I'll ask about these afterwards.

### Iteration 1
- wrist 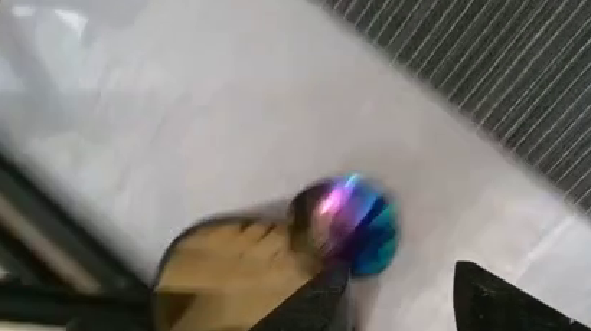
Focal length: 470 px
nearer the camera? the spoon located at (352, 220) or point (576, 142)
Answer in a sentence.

It's point (576, 142).


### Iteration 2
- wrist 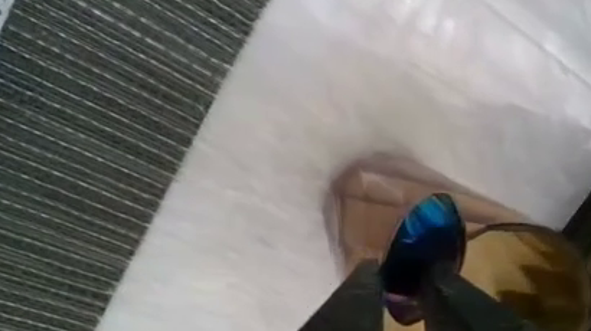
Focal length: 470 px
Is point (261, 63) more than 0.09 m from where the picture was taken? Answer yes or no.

yes


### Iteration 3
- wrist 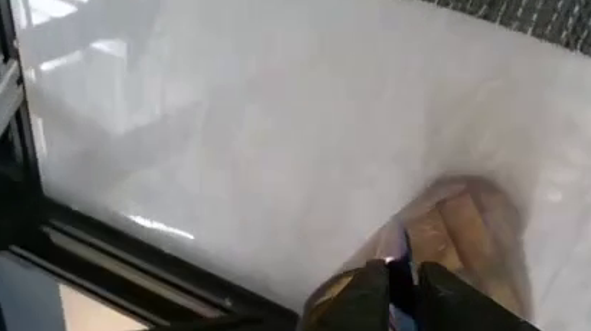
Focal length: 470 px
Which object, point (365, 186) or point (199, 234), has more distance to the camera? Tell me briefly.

Probably point (199, 234).

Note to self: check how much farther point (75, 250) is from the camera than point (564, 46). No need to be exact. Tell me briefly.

About 0.22 m.


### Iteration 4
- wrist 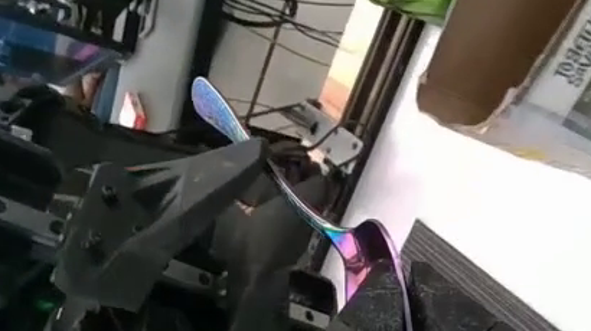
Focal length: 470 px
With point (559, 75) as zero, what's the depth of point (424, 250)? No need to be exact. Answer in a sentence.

Point (424, 250) is farther by 0.38 m.

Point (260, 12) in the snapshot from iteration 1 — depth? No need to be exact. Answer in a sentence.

I'd say 0.29 m.


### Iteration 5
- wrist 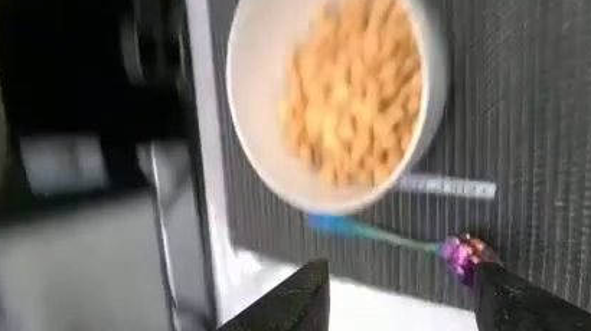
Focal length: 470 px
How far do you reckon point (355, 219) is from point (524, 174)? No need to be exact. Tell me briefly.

Somewhere around 0.14 m.

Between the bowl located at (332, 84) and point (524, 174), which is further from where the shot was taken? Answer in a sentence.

The bowl located at (332, 84) sits farther back.

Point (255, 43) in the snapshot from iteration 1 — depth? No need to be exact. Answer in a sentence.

It's about 0.29 m away.


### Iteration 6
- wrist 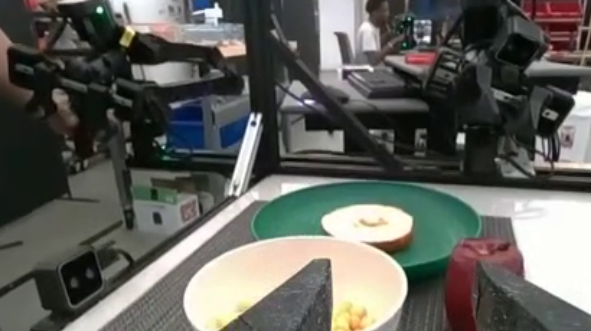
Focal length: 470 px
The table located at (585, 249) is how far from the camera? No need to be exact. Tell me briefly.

0.50 m, roughly.

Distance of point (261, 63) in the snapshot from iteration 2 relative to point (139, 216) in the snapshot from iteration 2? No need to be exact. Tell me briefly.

approx 0.10 m

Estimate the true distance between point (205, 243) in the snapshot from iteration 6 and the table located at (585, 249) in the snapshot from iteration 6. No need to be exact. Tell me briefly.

Somewhere around 0.46 m.

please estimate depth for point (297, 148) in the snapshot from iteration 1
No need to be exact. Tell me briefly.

0.29 m, roughly.

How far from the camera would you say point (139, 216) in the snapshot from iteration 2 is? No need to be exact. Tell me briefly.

0.24 m or so.

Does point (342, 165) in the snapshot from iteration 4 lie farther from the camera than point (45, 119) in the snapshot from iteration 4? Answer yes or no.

yes

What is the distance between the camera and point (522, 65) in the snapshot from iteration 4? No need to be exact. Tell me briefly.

0.24 m or so.

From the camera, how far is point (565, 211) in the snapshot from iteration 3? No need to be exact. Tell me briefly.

Maybe 0.23 m.

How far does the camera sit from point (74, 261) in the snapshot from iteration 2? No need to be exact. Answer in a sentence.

Its depth is about 0.24 m.

